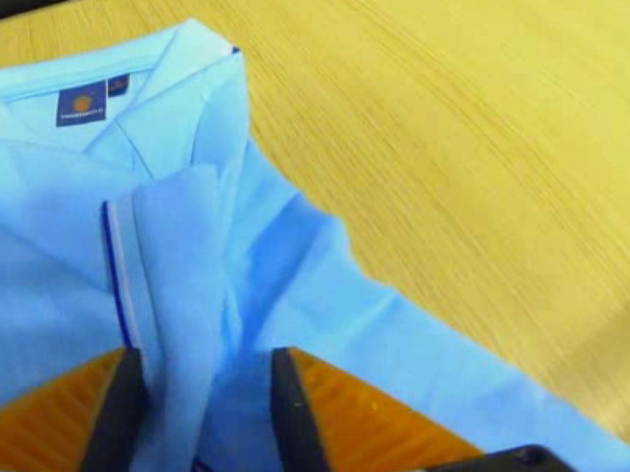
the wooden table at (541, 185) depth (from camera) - 193 millimetres
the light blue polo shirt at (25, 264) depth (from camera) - 144 millimetres
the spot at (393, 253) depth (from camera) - 171 millimetres
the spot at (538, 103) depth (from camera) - 224 millimetres
